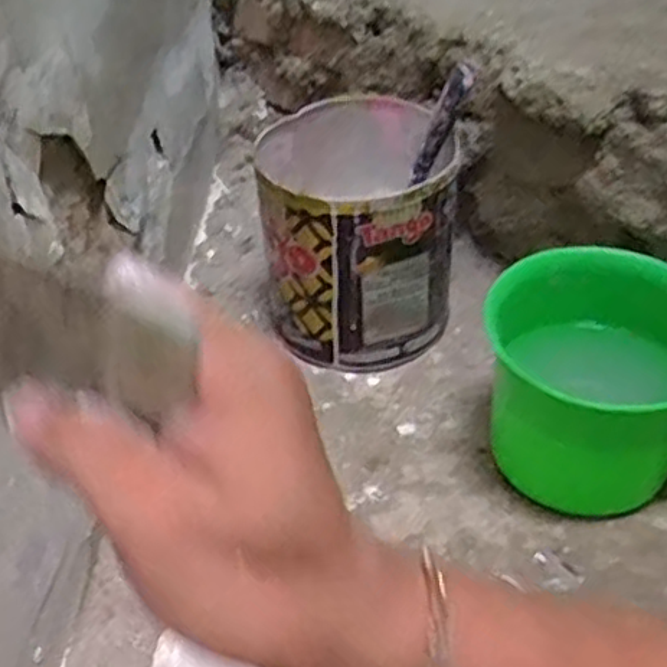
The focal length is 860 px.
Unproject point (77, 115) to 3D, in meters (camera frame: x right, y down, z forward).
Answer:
(-0.149, -0.126, 0.495)

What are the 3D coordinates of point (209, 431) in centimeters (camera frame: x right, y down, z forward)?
(-3.0, 2.3, 20.7)

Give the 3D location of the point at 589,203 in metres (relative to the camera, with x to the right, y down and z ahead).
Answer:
(0.184, -0.093, 0.624)

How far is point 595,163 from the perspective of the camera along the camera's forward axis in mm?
597

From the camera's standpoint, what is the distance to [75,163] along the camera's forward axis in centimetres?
50.9

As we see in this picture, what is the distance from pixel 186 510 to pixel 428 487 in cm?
38.3

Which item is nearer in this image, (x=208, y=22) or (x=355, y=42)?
(x=355, y=42)

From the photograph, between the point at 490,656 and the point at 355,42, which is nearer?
the point at 490,656

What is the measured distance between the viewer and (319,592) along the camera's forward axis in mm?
210

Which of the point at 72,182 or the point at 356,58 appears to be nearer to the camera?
the point at 72,182

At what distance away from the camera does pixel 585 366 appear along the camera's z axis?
506 mm

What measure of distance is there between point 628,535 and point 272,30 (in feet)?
1.790

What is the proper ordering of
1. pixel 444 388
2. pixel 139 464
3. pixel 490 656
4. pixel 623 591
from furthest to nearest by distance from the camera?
pixel 444 388
pixel 623 591
pixel 490 656
pixel 139 464

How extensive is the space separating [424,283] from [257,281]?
167 mm

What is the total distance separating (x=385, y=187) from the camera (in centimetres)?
69.7

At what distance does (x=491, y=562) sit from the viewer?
1.727 ft

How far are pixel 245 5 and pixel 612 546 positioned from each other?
605mm

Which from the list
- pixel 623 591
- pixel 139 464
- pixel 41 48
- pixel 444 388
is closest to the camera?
pixel 139 464

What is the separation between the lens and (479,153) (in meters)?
0.687

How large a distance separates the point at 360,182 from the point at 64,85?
0.281 metres

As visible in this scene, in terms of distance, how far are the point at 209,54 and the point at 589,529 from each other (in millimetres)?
560

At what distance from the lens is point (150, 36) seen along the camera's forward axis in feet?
2.157

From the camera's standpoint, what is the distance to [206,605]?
0.669ft
